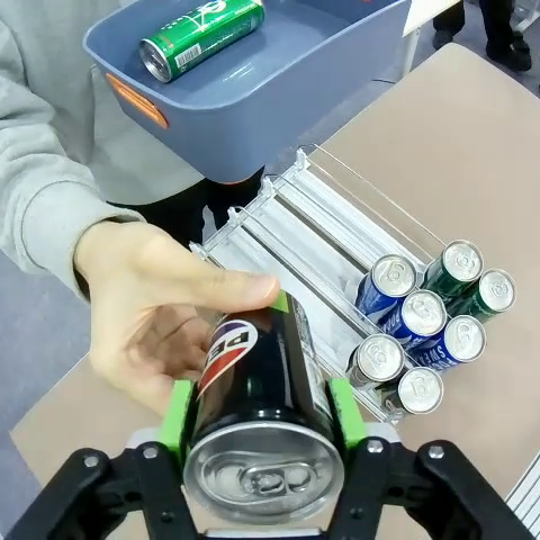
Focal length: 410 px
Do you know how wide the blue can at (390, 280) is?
46 mm
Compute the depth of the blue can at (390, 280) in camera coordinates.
429 mm
